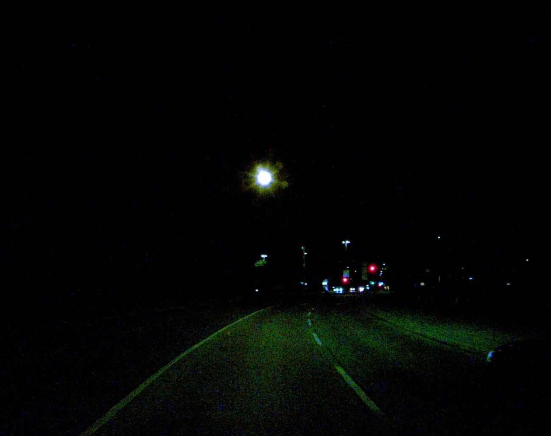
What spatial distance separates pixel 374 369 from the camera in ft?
24.9

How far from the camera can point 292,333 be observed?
13.9 metres

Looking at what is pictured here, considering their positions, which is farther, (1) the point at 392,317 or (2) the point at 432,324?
(1) the point at 392,317

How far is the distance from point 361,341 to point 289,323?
6.46 meters

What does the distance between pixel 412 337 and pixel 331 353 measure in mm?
4152

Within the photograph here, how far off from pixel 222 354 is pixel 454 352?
17.6ft

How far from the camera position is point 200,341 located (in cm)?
1120

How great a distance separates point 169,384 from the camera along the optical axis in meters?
6.22

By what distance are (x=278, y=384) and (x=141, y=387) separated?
2.13 meters

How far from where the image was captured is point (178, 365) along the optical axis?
7602mm

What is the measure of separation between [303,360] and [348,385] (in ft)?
7.66

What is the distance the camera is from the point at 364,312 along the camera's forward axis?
2431 centimetres

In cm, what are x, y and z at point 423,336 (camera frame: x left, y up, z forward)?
(-455, -356, 1269)

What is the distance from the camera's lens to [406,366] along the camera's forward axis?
780 centimetres

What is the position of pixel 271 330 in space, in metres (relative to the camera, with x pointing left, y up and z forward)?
(0.15, -3.99, 14.69)

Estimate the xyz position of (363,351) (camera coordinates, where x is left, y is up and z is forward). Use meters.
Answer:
(-2.11, -3.10, 9.67)

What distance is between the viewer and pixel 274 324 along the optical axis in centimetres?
1696

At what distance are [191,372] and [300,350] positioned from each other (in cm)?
357

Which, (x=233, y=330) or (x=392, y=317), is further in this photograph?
(x=392, y=317)

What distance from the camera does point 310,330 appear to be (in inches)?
576
